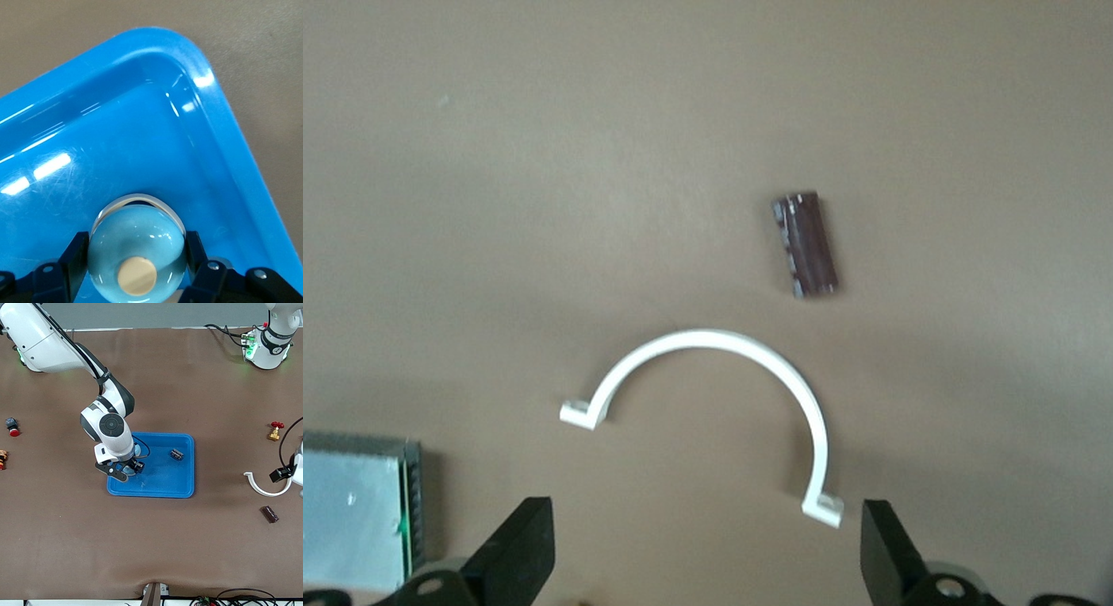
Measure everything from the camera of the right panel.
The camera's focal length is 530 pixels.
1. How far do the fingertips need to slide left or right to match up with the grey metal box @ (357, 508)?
Left: 25.6 cm
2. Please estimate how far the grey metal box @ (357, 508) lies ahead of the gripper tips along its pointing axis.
Around 19.0 cm
